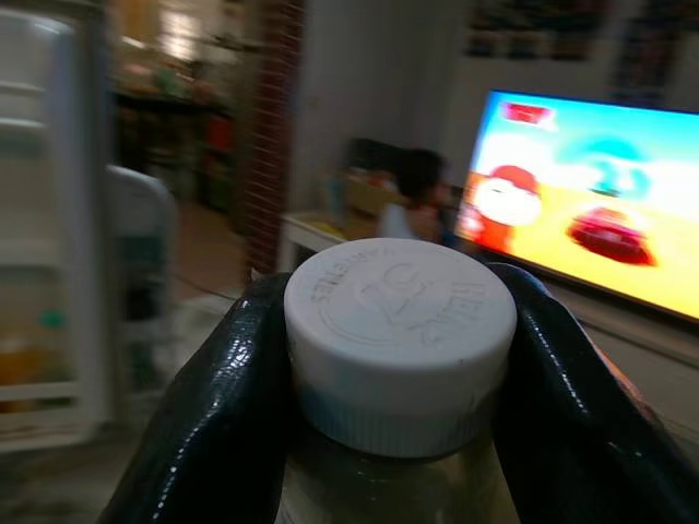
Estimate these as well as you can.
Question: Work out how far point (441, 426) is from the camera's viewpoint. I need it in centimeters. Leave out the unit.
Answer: 6.4

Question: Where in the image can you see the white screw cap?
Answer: (400, 333)

